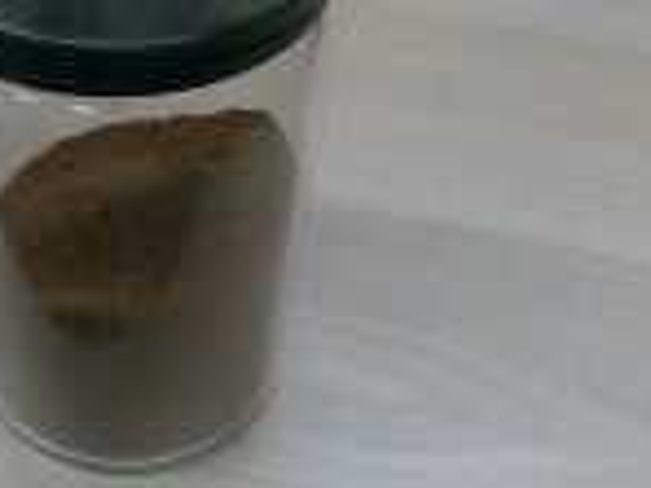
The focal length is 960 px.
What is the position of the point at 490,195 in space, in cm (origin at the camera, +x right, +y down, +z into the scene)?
(4.2, -1.3, 25.8)

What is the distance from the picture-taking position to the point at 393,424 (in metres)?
0.207

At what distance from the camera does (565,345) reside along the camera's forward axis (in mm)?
227

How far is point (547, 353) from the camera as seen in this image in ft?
0.740

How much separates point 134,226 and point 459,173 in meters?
0.135

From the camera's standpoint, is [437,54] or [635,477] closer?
[635,477]

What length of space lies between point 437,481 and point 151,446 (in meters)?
0.059

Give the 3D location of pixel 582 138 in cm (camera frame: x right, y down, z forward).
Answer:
(7.0, -2.9, 27.8)

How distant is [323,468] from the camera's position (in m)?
0.198

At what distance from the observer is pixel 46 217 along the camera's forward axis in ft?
0.471

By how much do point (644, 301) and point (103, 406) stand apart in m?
0.134

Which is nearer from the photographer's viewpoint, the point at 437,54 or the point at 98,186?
the point at 98,186

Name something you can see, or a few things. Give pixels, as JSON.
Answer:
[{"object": "silver-lidded jar", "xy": [120, 103]}]

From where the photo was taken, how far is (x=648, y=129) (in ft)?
0.934

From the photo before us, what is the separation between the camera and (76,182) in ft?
0.455

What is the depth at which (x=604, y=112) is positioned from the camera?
0.942 feet

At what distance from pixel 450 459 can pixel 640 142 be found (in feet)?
0.401
